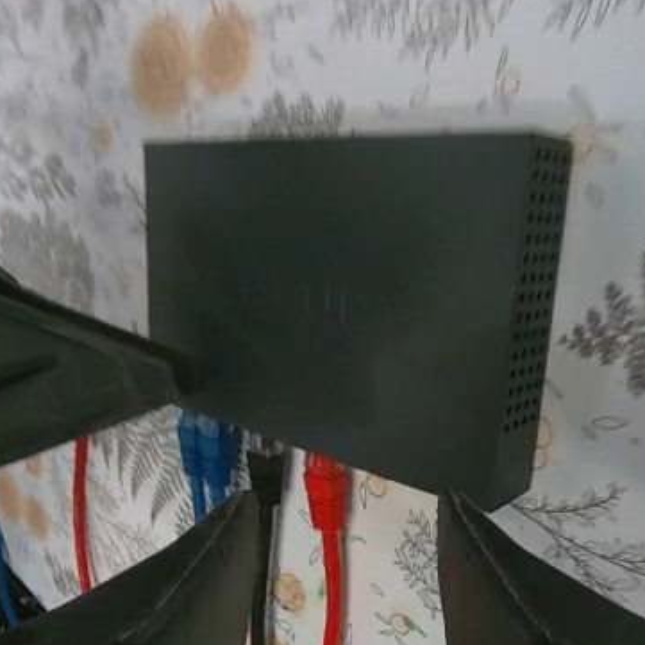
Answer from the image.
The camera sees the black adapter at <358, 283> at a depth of 20.6 centimeters.
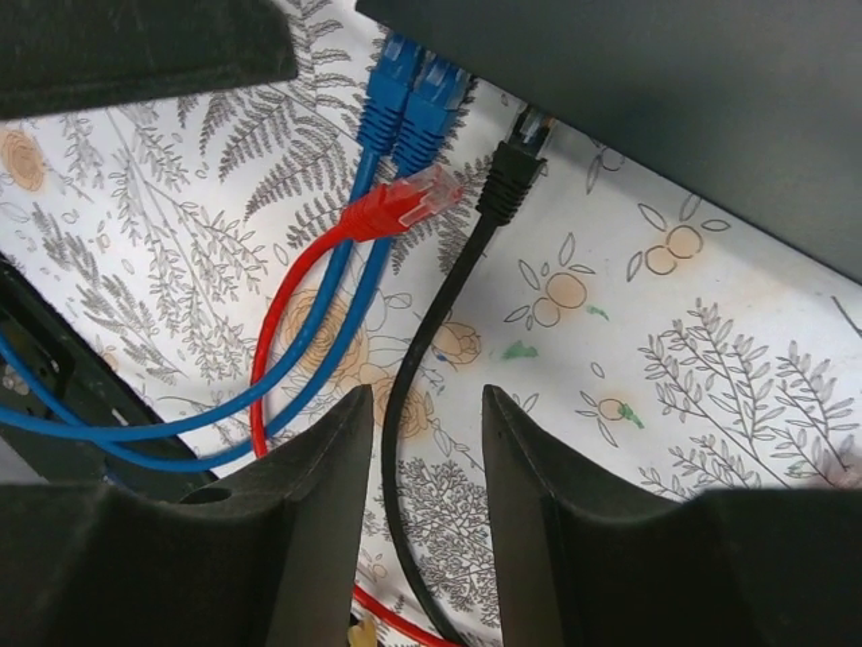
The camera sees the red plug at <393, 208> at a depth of 15.2 centimeters.
